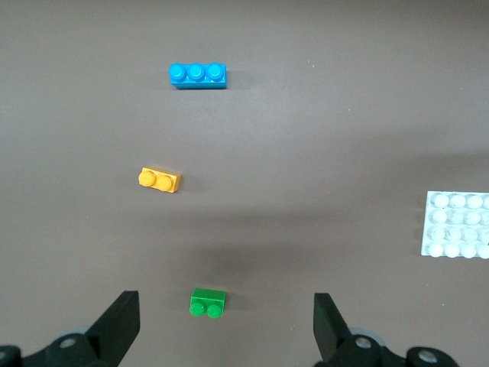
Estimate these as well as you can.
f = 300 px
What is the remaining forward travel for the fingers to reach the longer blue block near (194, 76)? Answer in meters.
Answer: Roughly 0.346 meters.
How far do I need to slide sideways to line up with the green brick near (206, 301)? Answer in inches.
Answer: Looks like 2.6 inches left.
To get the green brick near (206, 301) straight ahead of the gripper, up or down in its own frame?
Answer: Shift down.
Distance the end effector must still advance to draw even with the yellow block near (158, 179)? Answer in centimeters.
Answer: Around 35.5 centimeters forward.
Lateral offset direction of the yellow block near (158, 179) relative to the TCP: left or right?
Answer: Left, that's it.
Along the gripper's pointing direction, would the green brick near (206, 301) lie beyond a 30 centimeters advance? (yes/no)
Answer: yes
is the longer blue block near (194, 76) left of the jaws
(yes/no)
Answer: yes
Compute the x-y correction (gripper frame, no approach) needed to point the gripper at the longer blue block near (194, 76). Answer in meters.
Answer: Shift 0.077 meters left and 0.216 meters up.
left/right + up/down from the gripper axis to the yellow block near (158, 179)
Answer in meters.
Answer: Move 0.144 meters left and 0.044 meters up.
